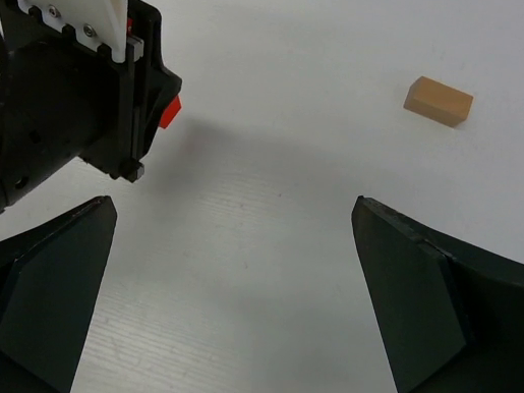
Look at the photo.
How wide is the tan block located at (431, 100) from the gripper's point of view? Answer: 31 mm
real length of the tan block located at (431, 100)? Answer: 54 mm
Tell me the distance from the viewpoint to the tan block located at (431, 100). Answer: 356 mm
